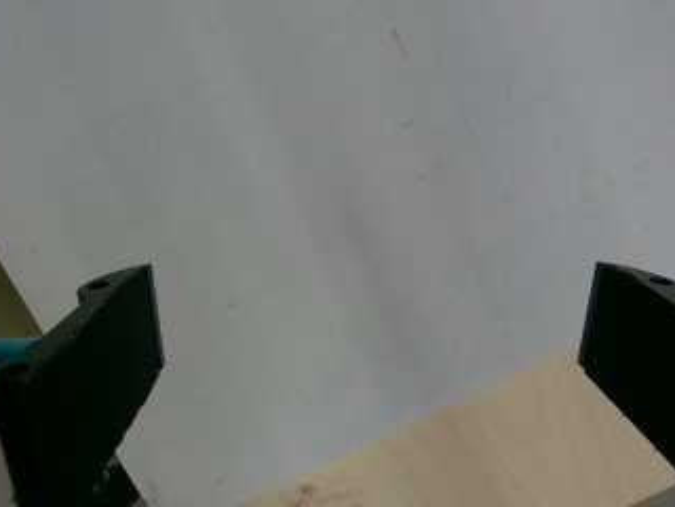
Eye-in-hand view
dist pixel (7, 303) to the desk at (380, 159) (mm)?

Close to 317 millimetres.

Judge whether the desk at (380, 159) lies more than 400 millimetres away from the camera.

nope

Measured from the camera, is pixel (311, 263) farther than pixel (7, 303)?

nope

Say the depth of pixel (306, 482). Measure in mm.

Its depth is about 267 millimetres.

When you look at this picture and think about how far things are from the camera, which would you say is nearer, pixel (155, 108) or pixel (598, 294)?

Closer: pixel (598, 294)

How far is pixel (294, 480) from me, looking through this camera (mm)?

About 251 millimetres from the camera.

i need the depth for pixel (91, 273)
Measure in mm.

Looks like 235 millimetres.

